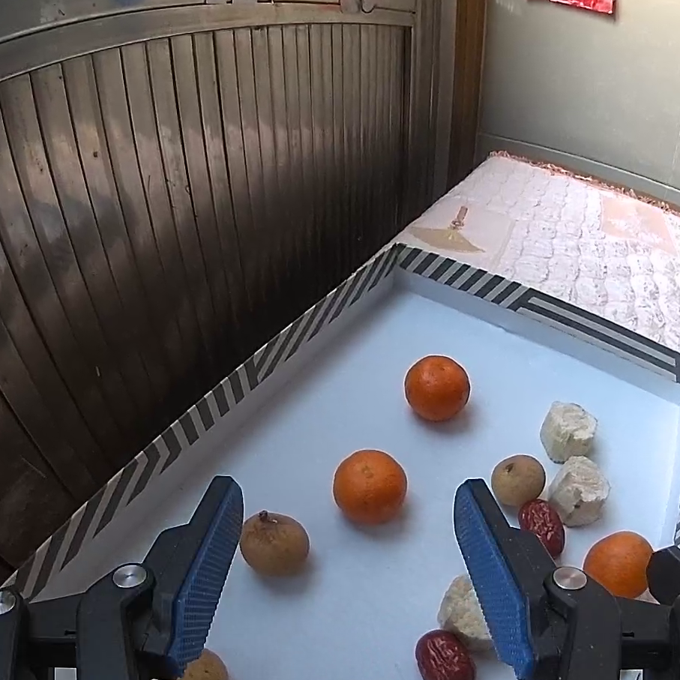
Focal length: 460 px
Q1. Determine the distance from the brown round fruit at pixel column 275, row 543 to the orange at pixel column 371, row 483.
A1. 46 millimetres.

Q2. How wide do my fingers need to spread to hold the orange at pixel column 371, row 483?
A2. 30 millimetres.

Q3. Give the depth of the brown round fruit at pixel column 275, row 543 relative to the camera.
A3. 166 millimetres.

